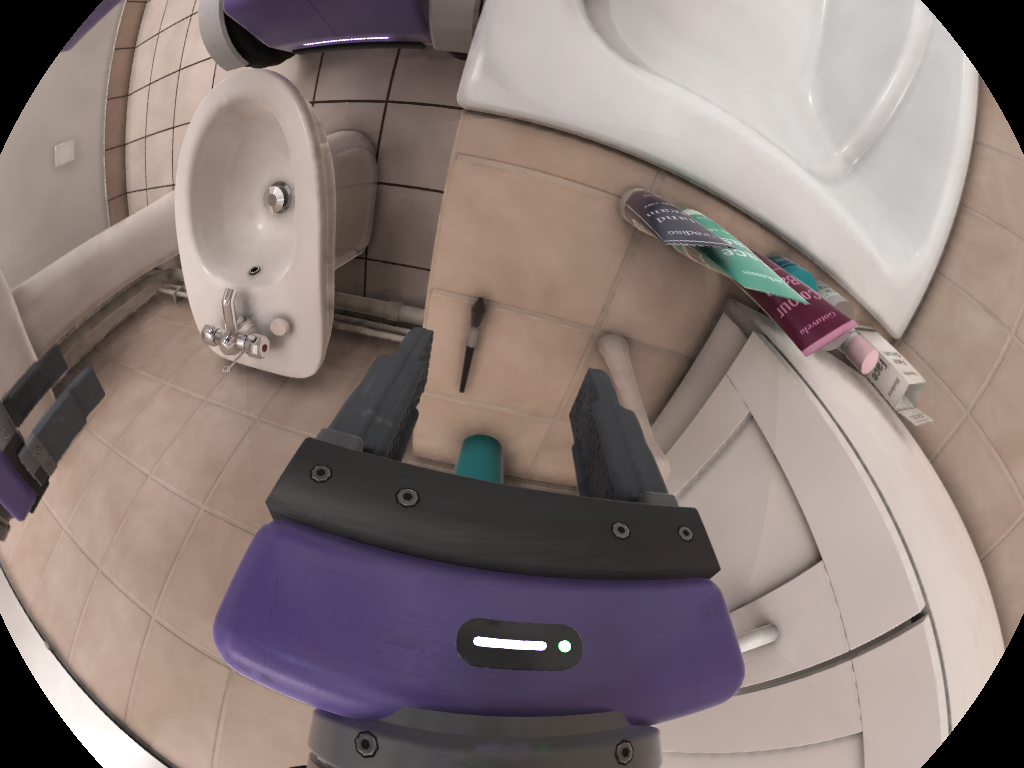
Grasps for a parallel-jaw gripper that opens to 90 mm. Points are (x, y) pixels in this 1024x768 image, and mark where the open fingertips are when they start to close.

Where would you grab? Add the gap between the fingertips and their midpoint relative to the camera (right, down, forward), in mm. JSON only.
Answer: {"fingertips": [[455, 343], [489, 344]], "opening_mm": 42, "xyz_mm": [-47, -48, 399]}

